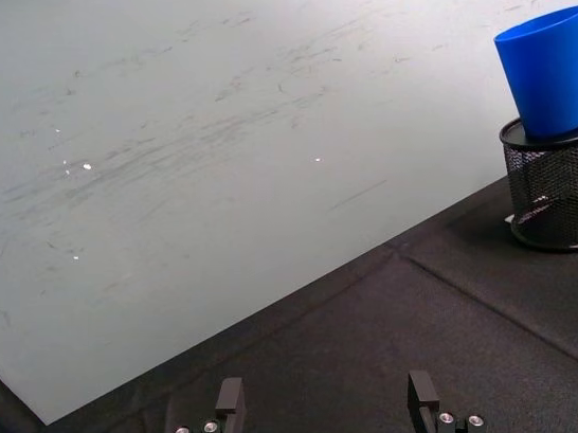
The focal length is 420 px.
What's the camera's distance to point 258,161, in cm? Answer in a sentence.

From where the picture was taken, point 258,161 is about 65.9cm away.

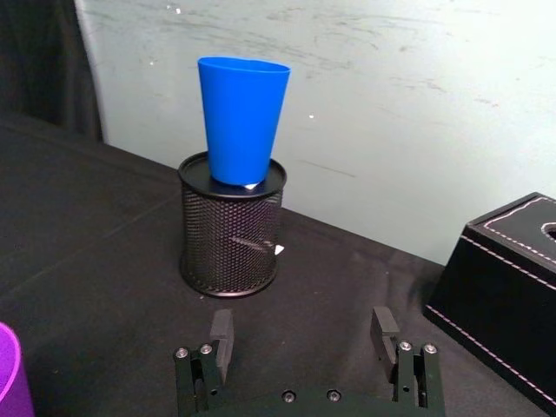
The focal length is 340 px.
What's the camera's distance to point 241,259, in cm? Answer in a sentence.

From where the picture was taken, point 241,259 is about 26.5cm away.

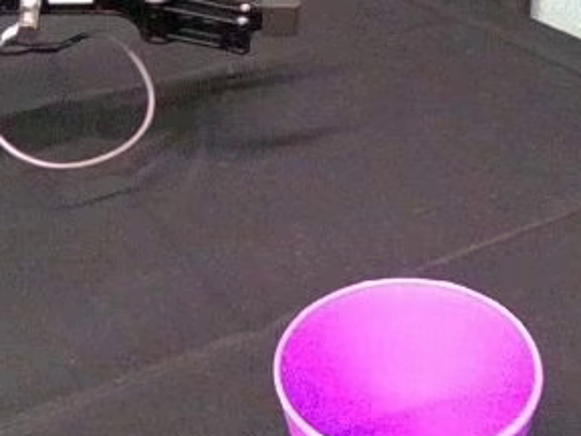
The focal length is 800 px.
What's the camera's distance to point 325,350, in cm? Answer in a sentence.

From where the picture was taken, point 325,350 is about 20.6cm away.

